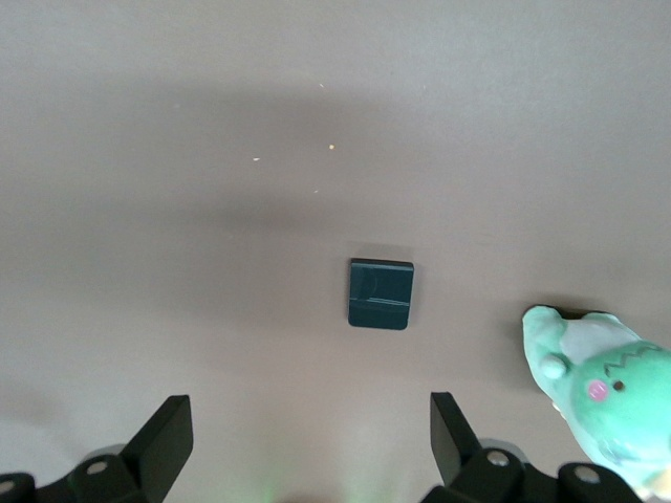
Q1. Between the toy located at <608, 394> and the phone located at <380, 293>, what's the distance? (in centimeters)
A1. 23.1

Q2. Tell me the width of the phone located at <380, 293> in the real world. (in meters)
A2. 0.070

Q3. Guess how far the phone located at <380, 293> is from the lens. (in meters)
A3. 0.466

